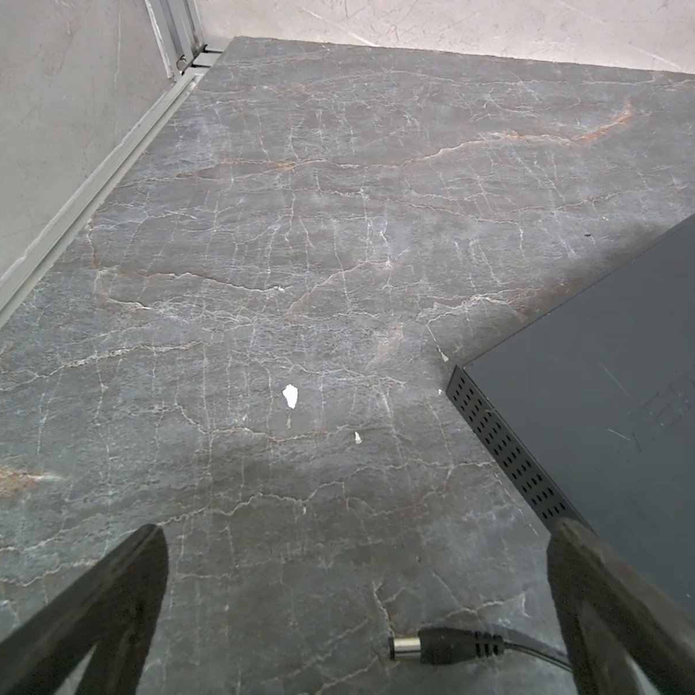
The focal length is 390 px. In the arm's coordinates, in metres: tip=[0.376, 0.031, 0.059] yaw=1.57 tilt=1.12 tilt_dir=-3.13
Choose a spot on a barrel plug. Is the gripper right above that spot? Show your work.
Barrel plug: pixel (435, 646)
Spot straight below the gripper: (356, 582)
Error right in the image ~ 0.024 m
Error up in the image ~ -0.016 m
Image right, in the arm's axes = (cos(yaw), sin(yaw)) = (cos(1.57), sin(1.57)) = (0.001, 1.000)
Image up, in the arm's axes = (-sin(yaw), cos(yaw)) = (-1.000, 0.001)
Move = error right * image right + error up * image up = 0.024 * (0.001, 1.000) + (-0.016) * (-1.000, 0.001) = (0.016, 0.024) m
Target = tip + move = (0.376, 0.031) + (0.016, 0.024) = (0.392, 0.055) m
Length of the move = sqrt(0.016**2 + 0.024**2) = 0.029 m
Lined up (within 0.02 m)? 0.029 >= 0.02, so no
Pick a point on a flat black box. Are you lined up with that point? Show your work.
Flat black box: pixel (694, 409)
Spot straight below the gripper: (356, 582)
Error right in the image ~ 0.121 m
Error up in the image ~ 0.046 m
Image right, in the arm's axes = (cos(yaw), sin(yaw)) = (cos(1.57), sin(1.57)) = (0.001, 1.000)
Image up, in the arm's axes = (-sin(yaw), cos(yaw)) = (-1.000, 0.001)
Move = error right * image right + error up * image up = 0.121 * (0.001, 1.000) + 0.046 * (-1.000, 0.001) = (-0.046, 0.121) m
Target = tip + move = (0.376, 0.031) + (-0.046, 0.121) = (0.330, 0.152) m
Length of the move = sqrt((-0.046)**2 + 0.121**2) = 0.129 m
Lined up (within 0.02 m)? 0.129 >= 0.02, so no
